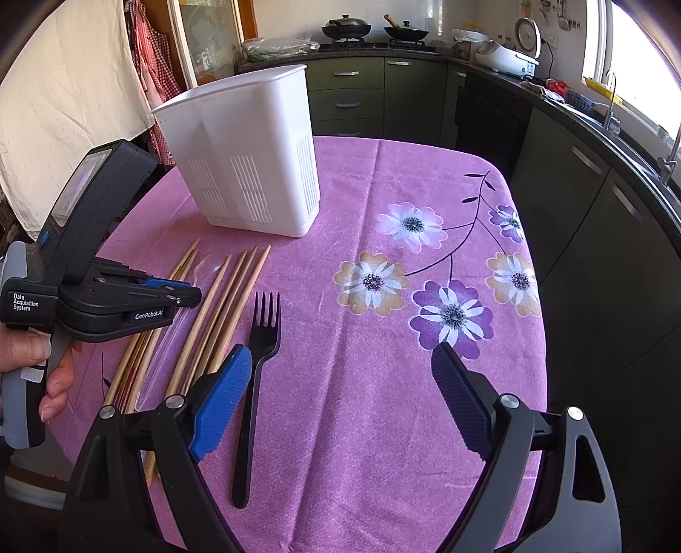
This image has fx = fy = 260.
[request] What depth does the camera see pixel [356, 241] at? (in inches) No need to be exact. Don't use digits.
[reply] ten inches
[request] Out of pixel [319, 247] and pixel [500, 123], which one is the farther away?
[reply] pixel [500, 123]
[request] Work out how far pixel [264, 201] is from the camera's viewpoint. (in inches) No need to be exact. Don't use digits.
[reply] nine inches
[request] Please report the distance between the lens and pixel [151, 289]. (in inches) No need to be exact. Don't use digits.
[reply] six inches
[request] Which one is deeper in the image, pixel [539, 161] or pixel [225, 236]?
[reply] pixel [539, 161]
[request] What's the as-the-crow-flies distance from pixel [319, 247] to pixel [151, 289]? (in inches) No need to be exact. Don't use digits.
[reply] six inches
